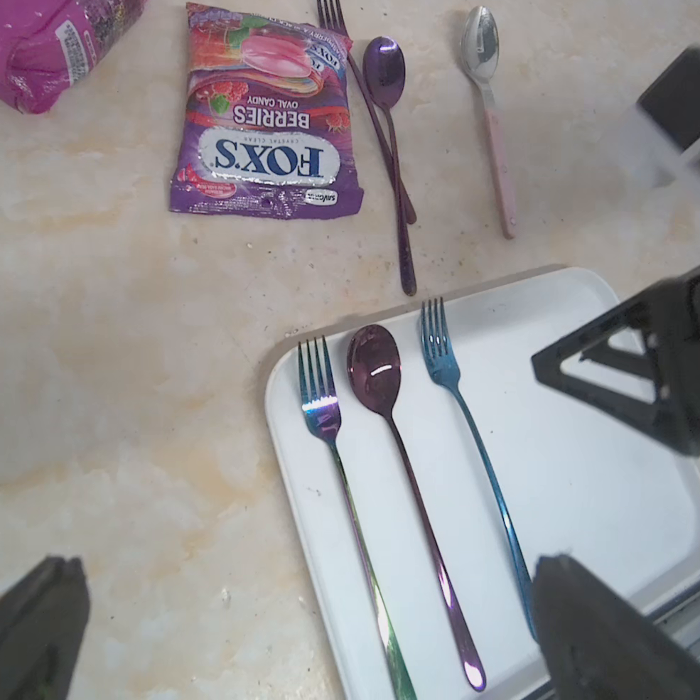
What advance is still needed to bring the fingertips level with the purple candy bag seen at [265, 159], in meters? about 0.254 meters
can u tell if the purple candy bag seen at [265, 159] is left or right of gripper left
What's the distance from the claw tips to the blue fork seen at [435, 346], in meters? about 0.256 meters
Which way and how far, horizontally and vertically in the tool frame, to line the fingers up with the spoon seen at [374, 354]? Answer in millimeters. right: 54 millimeters, down: 81 millimeters
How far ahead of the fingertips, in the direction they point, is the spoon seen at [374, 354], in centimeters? about 18.6 centimeters
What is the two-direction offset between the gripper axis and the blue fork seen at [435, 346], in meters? right: 0.102 meters, down: 0.094 meters
